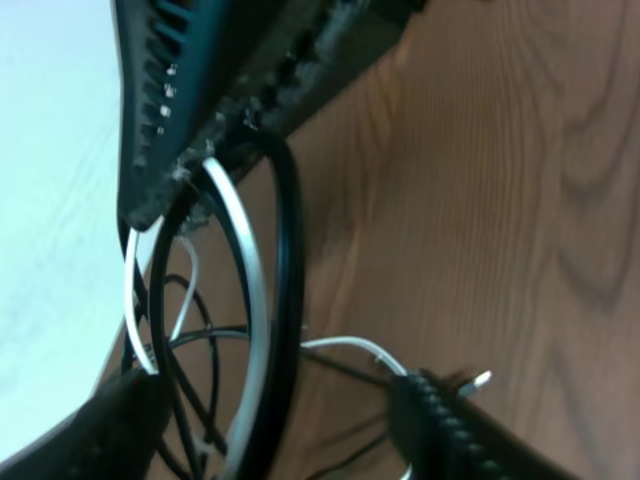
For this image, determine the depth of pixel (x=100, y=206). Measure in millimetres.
About 578 mm

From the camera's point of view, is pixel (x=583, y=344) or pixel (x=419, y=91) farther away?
Pixel (x=419, y=91)

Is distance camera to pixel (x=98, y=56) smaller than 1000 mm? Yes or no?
Yes

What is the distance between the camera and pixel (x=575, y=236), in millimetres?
About 386 mm

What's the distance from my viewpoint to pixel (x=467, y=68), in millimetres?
About 530 mm

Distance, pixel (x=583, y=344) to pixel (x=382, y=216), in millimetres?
About 220 mm

